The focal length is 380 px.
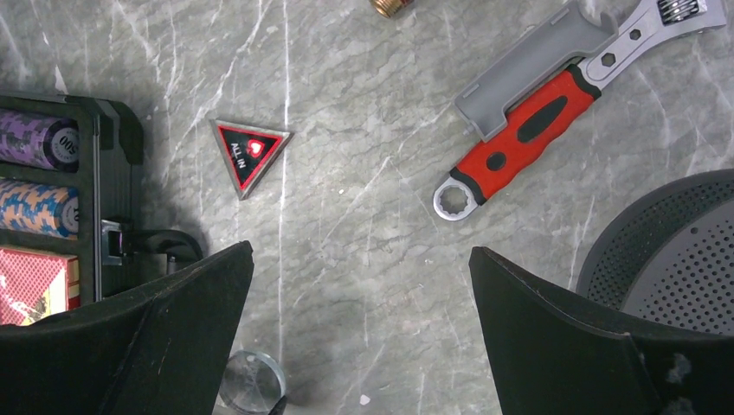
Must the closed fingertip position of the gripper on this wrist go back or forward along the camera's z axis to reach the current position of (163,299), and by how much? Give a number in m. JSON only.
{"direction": "back", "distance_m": 0.061}

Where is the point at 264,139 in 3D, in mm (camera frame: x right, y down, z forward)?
(-86, -52, 297)

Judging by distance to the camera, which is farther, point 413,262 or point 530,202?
point 413,262

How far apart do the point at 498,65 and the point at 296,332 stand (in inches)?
10.49

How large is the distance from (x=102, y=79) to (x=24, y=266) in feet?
0.536

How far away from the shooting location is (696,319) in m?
0.204

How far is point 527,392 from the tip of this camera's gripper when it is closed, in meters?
0.077

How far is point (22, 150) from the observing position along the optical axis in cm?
26.5

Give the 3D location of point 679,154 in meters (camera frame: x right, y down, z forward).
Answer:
(0.209, -0.035, 0.254)

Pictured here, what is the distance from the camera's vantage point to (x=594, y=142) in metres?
0.262

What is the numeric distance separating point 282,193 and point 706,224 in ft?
0.903

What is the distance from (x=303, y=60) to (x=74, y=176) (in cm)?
19.2

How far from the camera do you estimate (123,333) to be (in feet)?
0.242

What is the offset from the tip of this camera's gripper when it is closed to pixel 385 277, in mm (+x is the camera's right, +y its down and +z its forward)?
(15, 40, 154)

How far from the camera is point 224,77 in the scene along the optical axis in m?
0.302

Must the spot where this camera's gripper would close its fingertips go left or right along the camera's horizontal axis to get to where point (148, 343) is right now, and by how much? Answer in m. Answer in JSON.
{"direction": "left", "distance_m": 0.044}

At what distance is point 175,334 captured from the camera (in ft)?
0.304

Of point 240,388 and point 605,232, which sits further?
point 240,388

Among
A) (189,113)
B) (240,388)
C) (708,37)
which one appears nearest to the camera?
(708,37)

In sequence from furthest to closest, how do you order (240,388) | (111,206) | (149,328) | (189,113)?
(240,388) → (189,113) → (111,206) → (149,328)

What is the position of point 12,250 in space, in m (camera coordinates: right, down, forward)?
(-0.279, 0.034, 0.287)

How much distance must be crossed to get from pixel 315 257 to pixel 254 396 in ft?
0.483

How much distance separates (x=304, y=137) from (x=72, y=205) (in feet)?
0.589

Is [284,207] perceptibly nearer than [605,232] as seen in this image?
No

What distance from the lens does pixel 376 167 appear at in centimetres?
29.1

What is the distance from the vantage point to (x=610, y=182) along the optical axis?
264 mm

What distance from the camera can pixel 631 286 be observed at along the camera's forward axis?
210 millimetres
